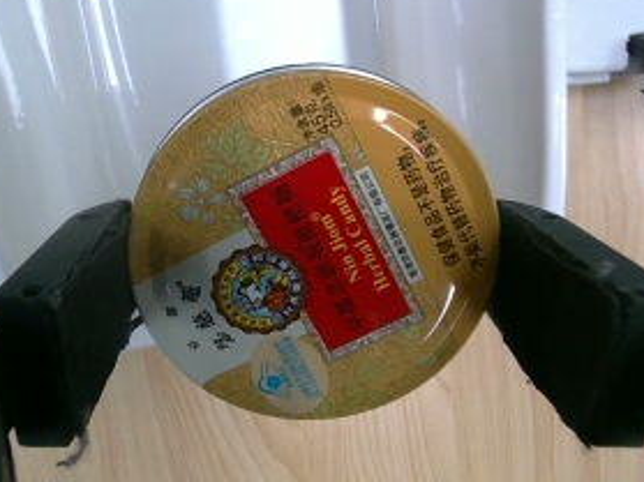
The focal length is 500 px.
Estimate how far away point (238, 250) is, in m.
0.088
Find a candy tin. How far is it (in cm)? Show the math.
Pixel: (315, 222)
Opposite edges: (130, 241), (497, 241)
Span in pixels = 497 − 130 = 367 px
True span ≈ 6.5 cm
Depth = focal length × true span / span in pixels = 500 × 6.5 / 367 = 8.9 cm
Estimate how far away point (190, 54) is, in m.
0.256
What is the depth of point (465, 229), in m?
0.087
